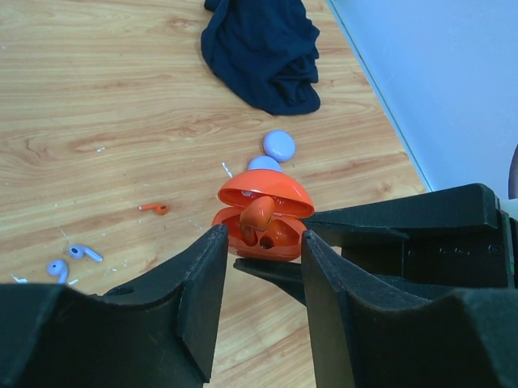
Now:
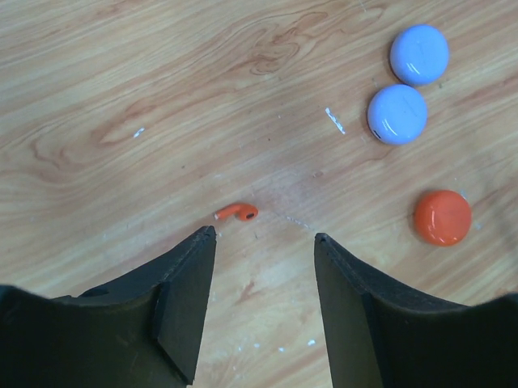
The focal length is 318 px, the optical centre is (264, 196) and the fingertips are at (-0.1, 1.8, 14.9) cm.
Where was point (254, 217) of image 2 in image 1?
[166, 215]
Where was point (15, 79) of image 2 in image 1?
[31, 105]
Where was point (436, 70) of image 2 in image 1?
[288, 153]
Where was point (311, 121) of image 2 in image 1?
[212, 167]
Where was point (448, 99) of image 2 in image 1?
[298, 173]
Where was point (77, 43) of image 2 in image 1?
[77, 97]
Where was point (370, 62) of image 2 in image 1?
[251, 145]
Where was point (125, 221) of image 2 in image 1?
[74, 199]
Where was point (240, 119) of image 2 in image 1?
[168, 156]
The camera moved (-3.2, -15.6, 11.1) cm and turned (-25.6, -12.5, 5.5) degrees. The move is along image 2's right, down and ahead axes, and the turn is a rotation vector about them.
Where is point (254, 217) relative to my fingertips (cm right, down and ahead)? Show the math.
Match in image 1: (166, 215)
Lens distortion: small
Without the rotation = (166, 215) rotated by (25.6, 12.5, -5.5) degrees = (230, 75)
Shift in y = 75 - 217 = -142 px
Pixels from centre = 75 - 196 = -121 px
Depth = (focal length * move down - pixels from centre * move ahead) / shift = (318 * (-15.6) - (-121) * 11.1) / (-142) = (-4960.8 - (-1343.1)) / (-142) = -3617.7 / (-142) = 25.5 cm
Right of the camera = (x - centre x) * depth / focal length = (254 - 264) * 25.5 / 318 = -0.8 cm
Down from the camera = (y - centre y) * depth / focal length = (217 - 196) * 25.5 / 318 = 1.7 cm
Offset = (right, down, depth) - fingertips = (-0.8, 1.7, 25.5) - (-0.1, 1.8, 14.9) = (-0.7, -0.1, 10.6) cm
Is that point where the fingertips would close? no
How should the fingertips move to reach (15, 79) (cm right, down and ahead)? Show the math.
Match in image 1: (31, 105)
Lens distortion: small
Without the rotation = (31, 105) rotated by (25.6, 12.5, -5.5) degrees = (71, -31)
Shift in y = -31 - 79 = -110 px
Pixels from centre = -31 - 196 = -227 px
Depth = (focal length * move down - pixels from centre * move ahead) / shift = (318 * (-15.6) - (-227) * 11.1) / (-110) = (-4960.8 - (-2519.7)) / (-110) = -2441.1 / (-110) = 22.2 cm
Right of the camera: about -17.6 cm
Down from the camera: about -8.3 cm
Offset = (right, down, depth) - fingertips = (-17.6, -8.3, 22.2) - (-0.1, 1.8, 14.9) = (-17.5, -10.1, 7.3) cm
Is that point where the fingertips would close? no
